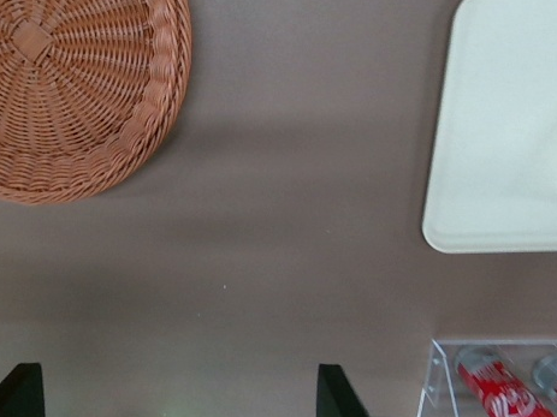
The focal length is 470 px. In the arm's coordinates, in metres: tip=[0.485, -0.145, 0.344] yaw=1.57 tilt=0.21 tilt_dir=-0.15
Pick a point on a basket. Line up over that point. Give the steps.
Basket: pixel (21, 54)
Spot straight below the gripper: (214, 154)
Gap right in the image: about -0.177 m
Gap up in the image: about 0.101 m
Image right, in the arm's axes = (cos(yaw), sin(yaw)) = (cos(1.57), sin(1.57)) = (0.001, 1.000)
Image up, in the arm's axes = (-sin(yaw), cos(yaw)) = (-1.000, 0.001)
Move = gap right * image right + gap up * image up = -0.177 * (0.001, 1.000) + 0.101 * (-1.000, 0.001) = (-0.101, -0.177) m
Goal = tip + move = (0.485, -0.145) + (-0.101, -0.177) = (0.384, -0.322) m
Distance to move = sqrt((-0.101)^2 + (-0.177)^2) = 0.204 m
Lined up before the move (within 0.02 m)? 0.204 >= 0.02, so no
